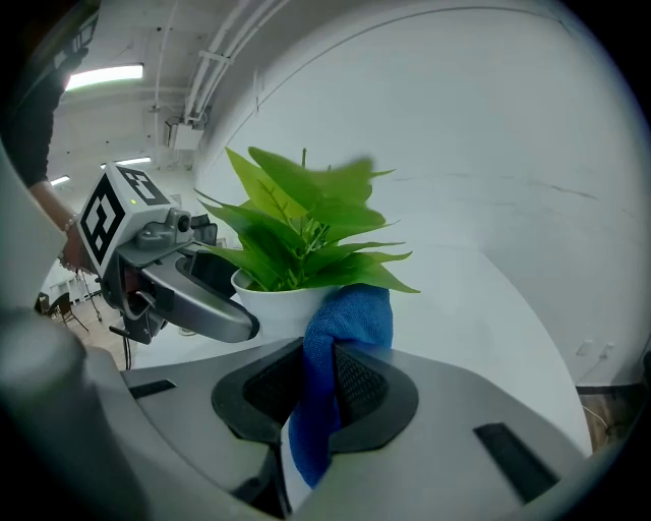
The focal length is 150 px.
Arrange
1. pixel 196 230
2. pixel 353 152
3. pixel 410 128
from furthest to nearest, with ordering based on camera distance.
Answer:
pixel 196 230 → pixel 353 152 → pixel 410 128

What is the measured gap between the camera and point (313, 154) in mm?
871

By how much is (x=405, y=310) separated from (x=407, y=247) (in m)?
0.32

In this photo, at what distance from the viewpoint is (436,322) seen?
0.61 m

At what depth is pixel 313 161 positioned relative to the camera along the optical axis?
0.88 m

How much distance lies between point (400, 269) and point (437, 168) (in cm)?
47.3

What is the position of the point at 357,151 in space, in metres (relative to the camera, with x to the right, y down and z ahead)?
(0.166, -0.565, 0.698)

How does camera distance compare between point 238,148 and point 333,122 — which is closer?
point 333,122

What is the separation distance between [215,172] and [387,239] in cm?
302.9

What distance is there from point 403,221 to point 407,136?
39.0cm

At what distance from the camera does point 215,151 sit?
2020 mm

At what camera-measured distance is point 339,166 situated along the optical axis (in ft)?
2.58

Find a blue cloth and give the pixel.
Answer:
(341, 337)

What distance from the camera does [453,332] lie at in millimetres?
561

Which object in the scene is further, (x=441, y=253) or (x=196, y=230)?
(x=196, y=230)

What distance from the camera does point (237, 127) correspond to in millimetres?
1405

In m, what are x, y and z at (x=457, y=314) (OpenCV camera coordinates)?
(0.583, 0.245, 0.540)

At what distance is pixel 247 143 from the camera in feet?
4.36
